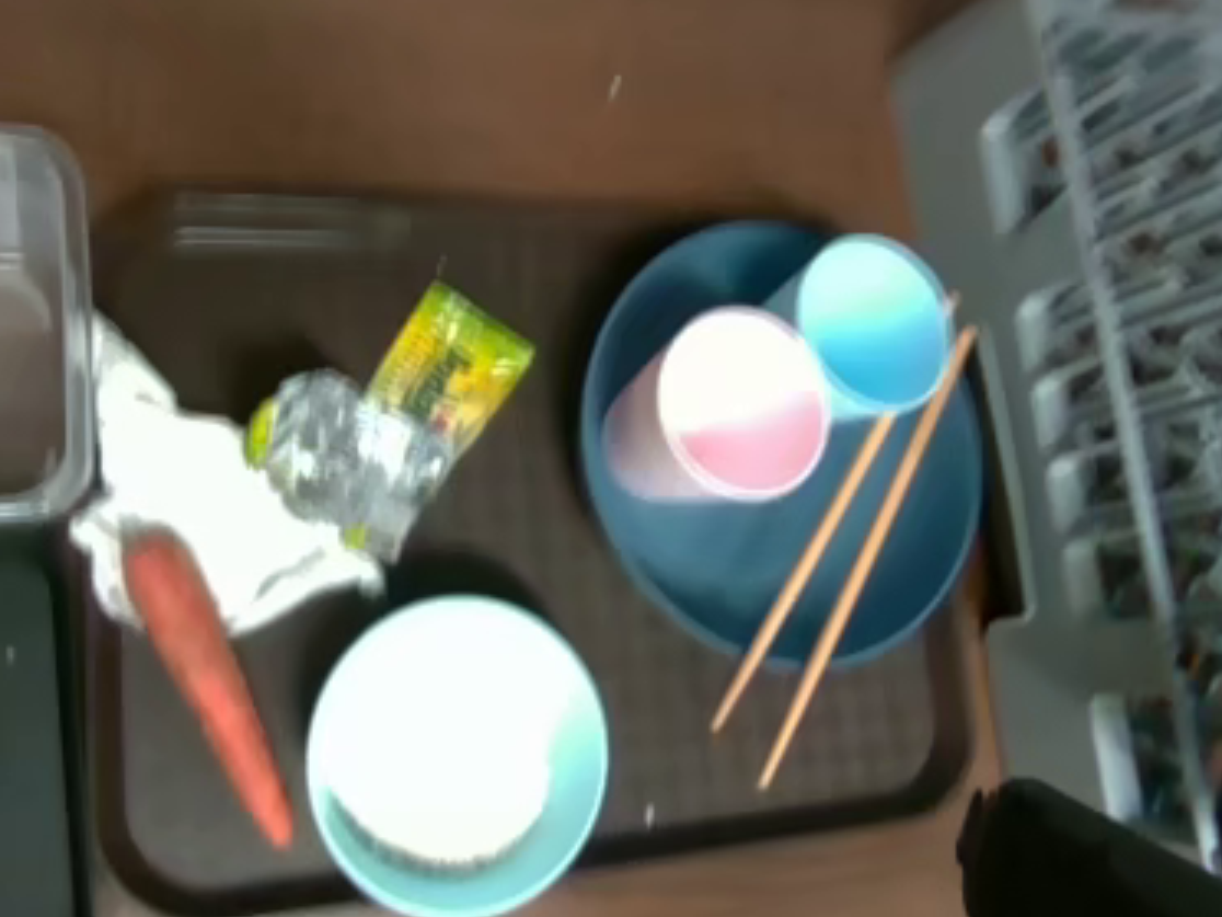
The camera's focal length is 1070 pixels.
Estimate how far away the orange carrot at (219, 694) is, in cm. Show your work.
Actual span ≈ 13.5 cm
Endpoints: (138, 532), (291, 838)
Apparent span = √((291 - 138)² + (838 - 532)²) = 342 px
Depth = focal length × actual span / apparent span = 1070 × 13.5 / 342 = 42.2 cm
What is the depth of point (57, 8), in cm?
47.3
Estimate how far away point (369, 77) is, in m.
0.508
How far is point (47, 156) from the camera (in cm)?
35.8
